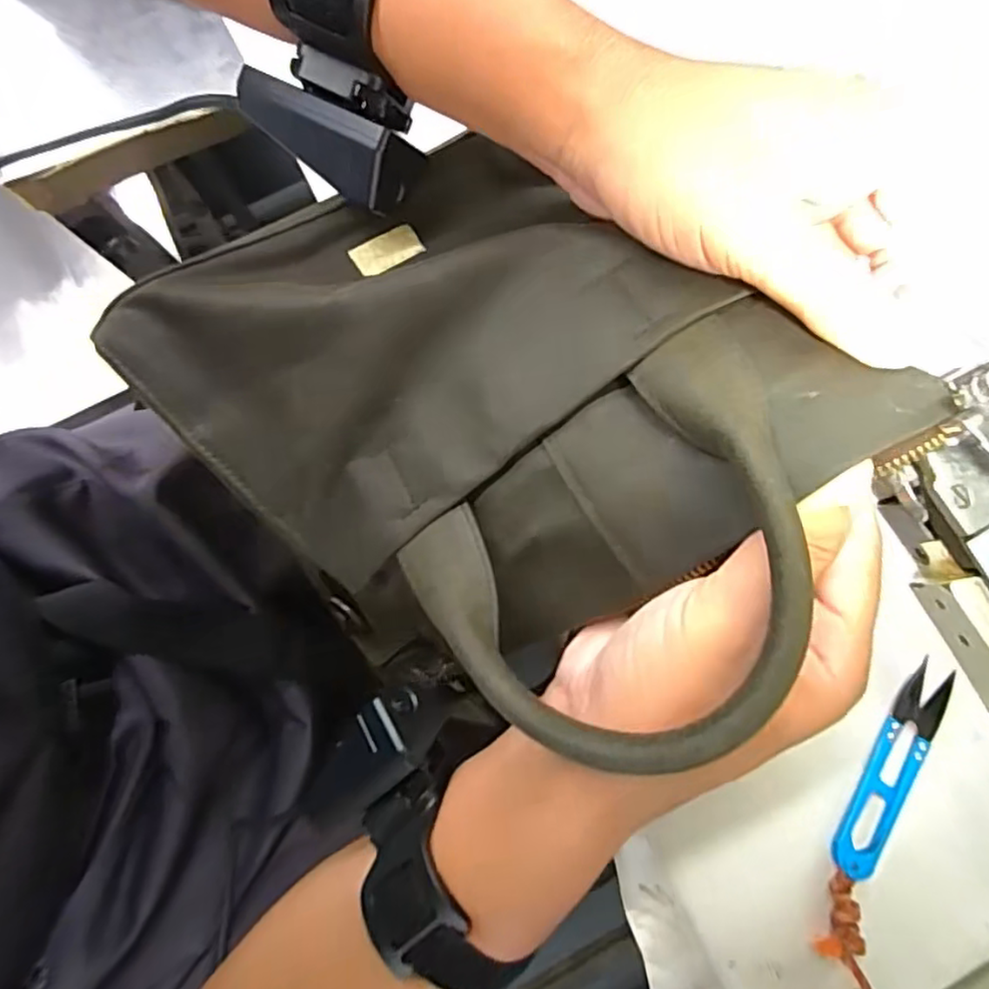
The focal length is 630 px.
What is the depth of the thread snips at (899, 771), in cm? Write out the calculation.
Edges: (949, 674), (852, 884)
True size ≈ 10.6 cm
Apparent size = √((949 - 852)² + (884 - 674)²) = 231 px
Distance from the camera = focal length × true size / apparent size = 630 × 10.6 / 231 = 28.9 cm
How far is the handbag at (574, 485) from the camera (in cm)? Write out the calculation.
Edges: (104, 310), (799, 676)
True size ≈ 30.2 cm
Apparent size = √((799 - 104)² + (676 - 310)²) = 785 px
Distance from the camera = focal length × true size / apparent size = 630 × 30.2 / 785 = 24.2 cm
